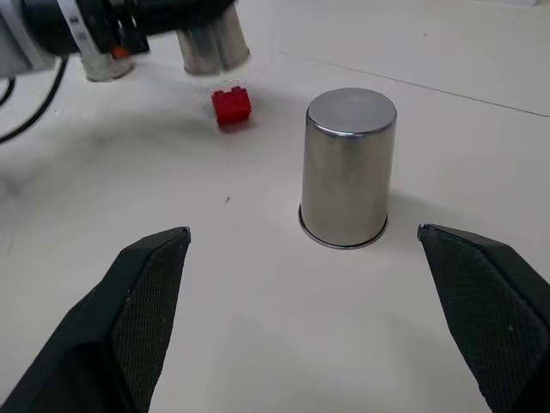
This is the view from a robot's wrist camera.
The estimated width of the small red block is 3.2 centimetres.
